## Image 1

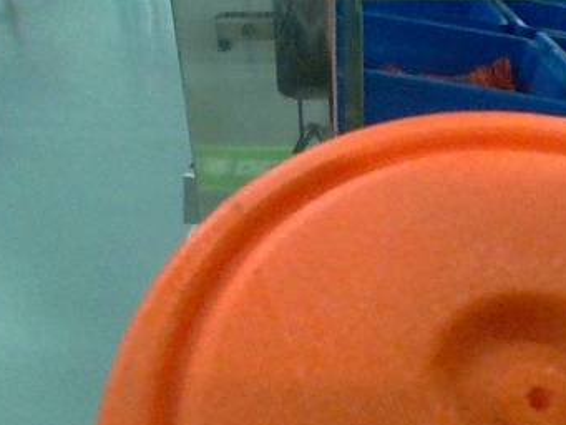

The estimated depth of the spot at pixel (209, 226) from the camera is 78 mm.
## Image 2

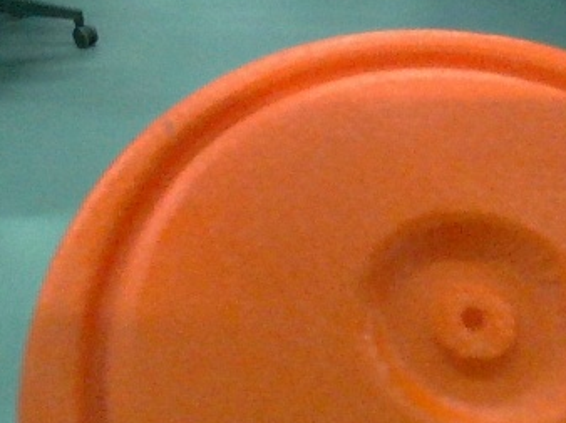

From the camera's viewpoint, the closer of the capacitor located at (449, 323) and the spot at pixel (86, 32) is the capacitor located at (449, 323).
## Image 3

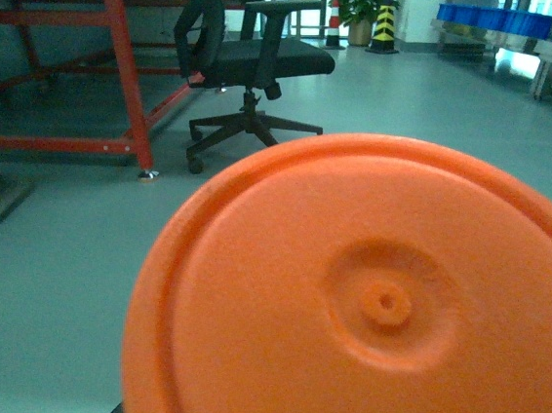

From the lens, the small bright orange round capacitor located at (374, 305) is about 72 mm away.
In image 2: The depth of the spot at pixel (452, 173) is 83 mm.
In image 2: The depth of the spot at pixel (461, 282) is 81 mm.
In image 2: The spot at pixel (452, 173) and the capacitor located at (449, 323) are 19 mm apart.
